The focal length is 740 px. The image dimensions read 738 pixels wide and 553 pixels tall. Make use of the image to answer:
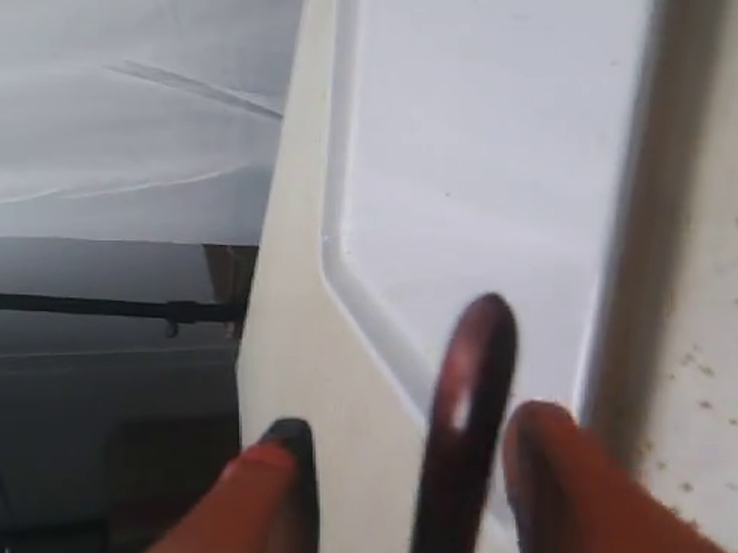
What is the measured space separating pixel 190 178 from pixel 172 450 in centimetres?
110.6

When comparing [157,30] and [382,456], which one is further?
[157,30]

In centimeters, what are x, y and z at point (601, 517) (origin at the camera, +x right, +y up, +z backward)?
(2.6, -2.7, -8.2)

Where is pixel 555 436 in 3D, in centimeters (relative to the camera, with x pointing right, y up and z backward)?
(2.6, -2.2, -10.3)

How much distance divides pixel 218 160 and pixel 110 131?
0.107 meters

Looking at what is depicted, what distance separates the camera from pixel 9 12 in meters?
0.649

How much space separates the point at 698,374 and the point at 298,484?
84 millimetres

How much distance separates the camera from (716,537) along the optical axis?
138 mm

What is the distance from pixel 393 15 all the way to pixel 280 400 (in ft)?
1.173

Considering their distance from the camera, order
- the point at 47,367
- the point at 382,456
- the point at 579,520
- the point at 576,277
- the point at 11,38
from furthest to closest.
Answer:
the point at 47,367 > the point at 11,38 > the point at 382,456 > the point at 576,277 > the point at 579,520

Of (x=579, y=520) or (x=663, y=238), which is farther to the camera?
(x=663, y=238)

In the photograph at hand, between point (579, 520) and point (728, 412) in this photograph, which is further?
point (728, 412)

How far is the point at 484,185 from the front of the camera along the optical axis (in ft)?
0.755

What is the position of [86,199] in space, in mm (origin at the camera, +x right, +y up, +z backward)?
(-300, 83, -811)

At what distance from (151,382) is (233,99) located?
1.090 m

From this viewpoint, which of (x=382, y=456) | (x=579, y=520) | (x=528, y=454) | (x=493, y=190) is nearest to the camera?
(x=579, y=520)

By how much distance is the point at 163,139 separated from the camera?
763mm

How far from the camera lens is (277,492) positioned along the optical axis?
0.305 ft

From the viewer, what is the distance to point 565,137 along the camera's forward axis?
0.604 ft

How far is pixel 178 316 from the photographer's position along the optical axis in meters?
0.943

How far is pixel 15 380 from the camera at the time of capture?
1608mm

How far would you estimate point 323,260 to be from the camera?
0.402 metres

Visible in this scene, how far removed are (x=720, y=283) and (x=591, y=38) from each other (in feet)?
0.230
